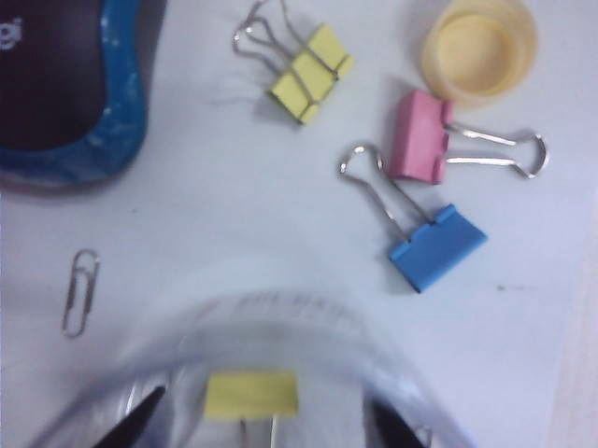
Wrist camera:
Q: How far is the box located at (281, 322) from my fingertips?
A: From the end effector fingertips to the box located at (281, 322) it is 4.0 cm.
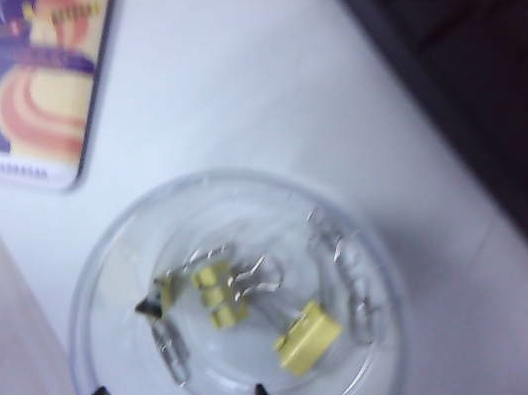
Q: How far is the open box located at (114, 249) from my fingertips?
A: From the end effector fingertips to the open box located at (114, 249) it is 12.1 cm.
